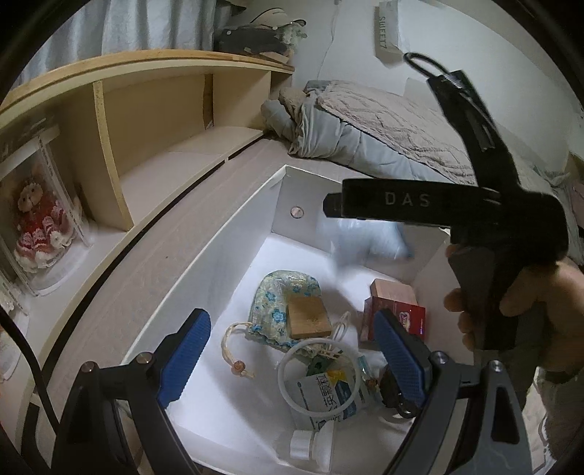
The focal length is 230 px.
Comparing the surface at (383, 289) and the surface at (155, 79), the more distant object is the surface at (155, 79).
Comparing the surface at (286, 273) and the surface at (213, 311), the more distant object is the surface at (286, 273).
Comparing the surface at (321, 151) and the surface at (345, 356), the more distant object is the surface at (321, 151).
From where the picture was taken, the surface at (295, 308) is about 247 millimetres away.
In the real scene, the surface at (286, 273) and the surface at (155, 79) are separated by 660 millimetres, point to point.
